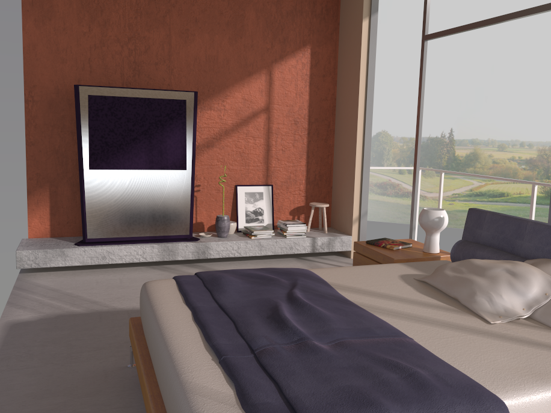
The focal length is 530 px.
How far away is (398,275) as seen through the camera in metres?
3.46

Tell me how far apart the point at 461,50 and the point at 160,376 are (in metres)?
21.7

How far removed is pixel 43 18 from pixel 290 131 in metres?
2.89

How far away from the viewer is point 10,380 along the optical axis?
3103 millimetres

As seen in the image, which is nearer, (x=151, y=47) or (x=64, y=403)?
(x=64, y=403)

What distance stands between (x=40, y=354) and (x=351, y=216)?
3776 mm

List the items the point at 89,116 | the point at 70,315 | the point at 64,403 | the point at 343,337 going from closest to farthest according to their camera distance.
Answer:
the point at 343,337, the point at 64,403, the point at 70,315, the point at 89,116

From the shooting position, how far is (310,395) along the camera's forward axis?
70.6 inches

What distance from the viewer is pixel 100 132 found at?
5299mm

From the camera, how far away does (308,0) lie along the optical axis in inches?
246

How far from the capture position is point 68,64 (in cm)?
550

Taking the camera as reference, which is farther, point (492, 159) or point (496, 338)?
point (492, 159)

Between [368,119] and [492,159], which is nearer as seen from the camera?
[368,119]

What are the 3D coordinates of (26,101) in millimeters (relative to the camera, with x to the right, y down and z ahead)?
(-2517, -1066, 5415)

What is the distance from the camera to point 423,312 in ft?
8.98

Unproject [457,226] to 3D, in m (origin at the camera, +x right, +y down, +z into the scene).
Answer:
(7.55, 0.82, 22.06)

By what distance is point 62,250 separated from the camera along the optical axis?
5.19m

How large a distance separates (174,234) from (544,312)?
12.6ft

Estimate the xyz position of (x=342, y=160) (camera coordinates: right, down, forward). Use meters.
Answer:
(0.81, -0.55, 6.44)

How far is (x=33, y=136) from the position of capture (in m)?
5.49

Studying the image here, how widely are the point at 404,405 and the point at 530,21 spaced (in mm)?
22078

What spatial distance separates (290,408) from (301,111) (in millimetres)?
5025

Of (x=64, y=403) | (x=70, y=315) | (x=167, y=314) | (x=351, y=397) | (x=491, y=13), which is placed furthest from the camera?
(x=491, y=13)
